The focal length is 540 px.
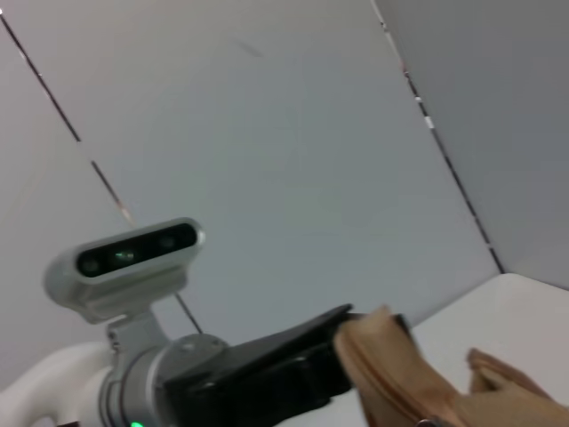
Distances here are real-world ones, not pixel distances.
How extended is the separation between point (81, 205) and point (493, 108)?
48.6cm

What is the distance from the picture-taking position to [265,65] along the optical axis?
67.7 centimetres

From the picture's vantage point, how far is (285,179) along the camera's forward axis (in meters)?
0.697

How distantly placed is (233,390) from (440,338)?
49.1 cm

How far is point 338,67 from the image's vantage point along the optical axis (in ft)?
2.280

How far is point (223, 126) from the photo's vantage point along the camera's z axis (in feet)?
2.215

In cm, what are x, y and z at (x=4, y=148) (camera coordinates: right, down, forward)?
(-33.0, -7.7, 62.8)

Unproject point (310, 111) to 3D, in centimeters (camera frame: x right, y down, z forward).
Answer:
(2.6, -13.3, 69.4)

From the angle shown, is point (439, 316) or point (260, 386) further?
point (439, 316)

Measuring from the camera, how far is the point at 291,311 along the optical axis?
719mm

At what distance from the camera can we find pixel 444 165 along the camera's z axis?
2.399 feet

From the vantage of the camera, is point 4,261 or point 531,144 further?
point 4,261

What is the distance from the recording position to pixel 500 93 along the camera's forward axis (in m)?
0.563

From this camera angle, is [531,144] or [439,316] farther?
[439,316]

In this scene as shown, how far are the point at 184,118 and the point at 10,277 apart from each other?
27.9 cm

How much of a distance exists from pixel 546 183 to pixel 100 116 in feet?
1.666

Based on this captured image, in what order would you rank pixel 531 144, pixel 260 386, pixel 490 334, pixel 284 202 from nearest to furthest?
1. pixel 260 386
2. pixel 531 144
3. pixel 490 334
4. pixel 284 202

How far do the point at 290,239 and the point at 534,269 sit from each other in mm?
308

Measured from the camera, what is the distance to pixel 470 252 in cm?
74.8

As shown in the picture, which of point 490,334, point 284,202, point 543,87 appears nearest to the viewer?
point 543,87

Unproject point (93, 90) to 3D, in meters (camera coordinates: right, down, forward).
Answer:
(-0.233, -0.148, 0.643)

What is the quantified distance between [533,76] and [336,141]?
260 mm

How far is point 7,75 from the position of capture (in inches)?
24.46
